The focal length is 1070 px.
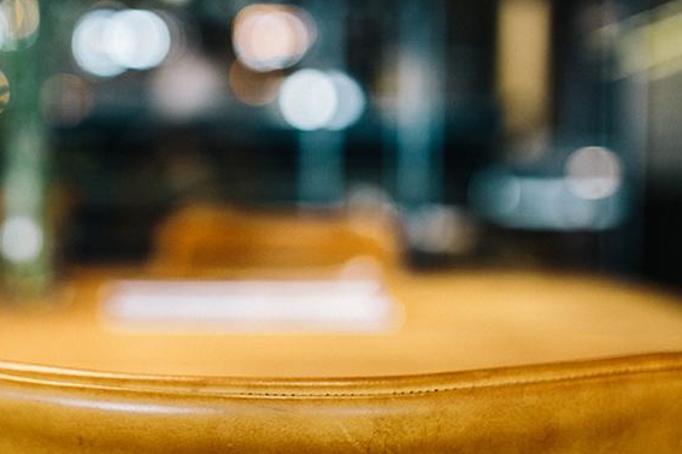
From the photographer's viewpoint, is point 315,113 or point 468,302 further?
point 315,113

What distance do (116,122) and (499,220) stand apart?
283 cm

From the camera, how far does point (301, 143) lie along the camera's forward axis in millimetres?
6166

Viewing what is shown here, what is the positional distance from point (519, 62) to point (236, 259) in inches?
344

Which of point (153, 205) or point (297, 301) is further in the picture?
point (153, 205)

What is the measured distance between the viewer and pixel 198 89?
6471 mm

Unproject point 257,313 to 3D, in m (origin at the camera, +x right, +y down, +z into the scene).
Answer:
(-0.12, 0.12, 1.52)

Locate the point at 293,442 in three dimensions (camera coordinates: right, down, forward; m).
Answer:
(-0.02, 0.11, 0.52)

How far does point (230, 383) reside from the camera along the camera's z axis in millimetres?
523

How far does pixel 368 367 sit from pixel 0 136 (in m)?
0.80

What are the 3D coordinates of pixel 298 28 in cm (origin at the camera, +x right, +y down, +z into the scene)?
(-39, -178, 961)

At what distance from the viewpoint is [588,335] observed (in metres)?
1.43

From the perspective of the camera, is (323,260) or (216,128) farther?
(216,128)

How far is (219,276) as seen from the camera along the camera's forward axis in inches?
80.0

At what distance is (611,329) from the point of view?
149 centimetres

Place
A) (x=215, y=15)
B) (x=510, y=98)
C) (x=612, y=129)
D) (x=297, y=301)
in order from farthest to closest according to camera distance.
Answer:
1. (x=510, y=98)
2. (x=215, y=15)
3. (x=612, y=129)
4. (x=297, y=301)

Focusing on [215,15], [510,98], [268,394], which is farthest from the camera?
[510,98]

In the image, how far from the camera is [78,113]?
6.05 metres

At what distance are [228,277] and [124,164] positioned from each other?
4.57 metres

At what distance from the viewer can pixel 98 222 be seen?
6.14m

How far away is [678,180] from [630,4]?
238 centimetres

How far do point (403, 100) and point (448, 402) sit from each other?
5526mm

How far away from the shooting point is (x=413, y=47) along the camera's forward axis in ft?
19.2
